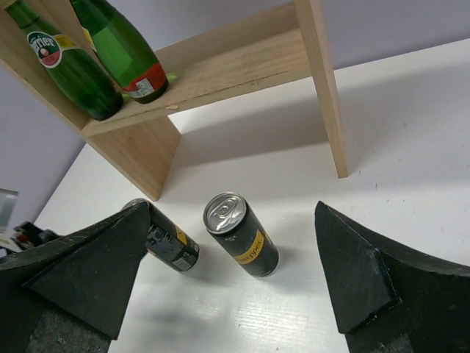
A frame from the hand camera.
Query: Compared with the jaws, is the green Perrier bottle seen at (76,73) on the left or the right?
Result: Left.
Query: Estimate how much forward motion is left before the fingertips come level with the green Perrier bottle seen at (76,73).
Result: 278 mm.
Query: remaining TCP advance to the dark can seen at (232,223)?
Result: 82 mm.
